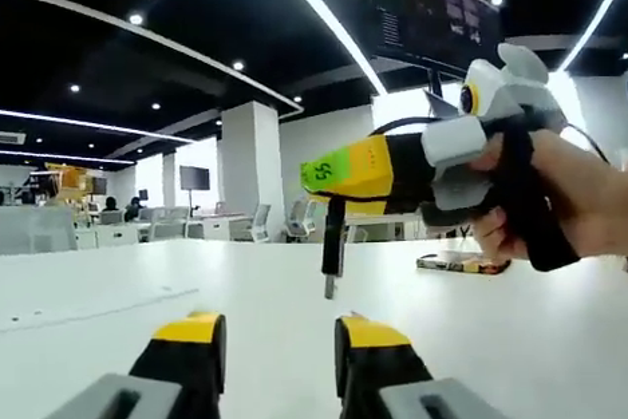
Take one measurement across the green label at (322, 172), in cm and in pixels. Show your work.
Actual size ≈ 2.8 cm
Edges: (301, 181), (349, 162)
Size in pixels = √((349 − 301)² + (181 − 162)²) = 52 px
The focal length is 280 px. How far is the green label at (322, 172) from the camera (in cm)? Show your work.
Distance from the camera = focal length × actual size ÷ size in pixels = 280 × 2.8 ÷ 52 = 15.1 cm
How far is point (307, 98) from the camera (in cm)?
496.2
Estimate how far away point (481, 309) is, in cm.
20.2
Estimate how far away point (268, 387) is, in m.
0.151
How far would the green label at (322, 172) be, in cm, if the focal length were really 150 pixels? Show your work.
Distance from the camera = focal length × actual size ÷ size in pixels = 150 × 2.8 ÷ 52 = 8.1 cm
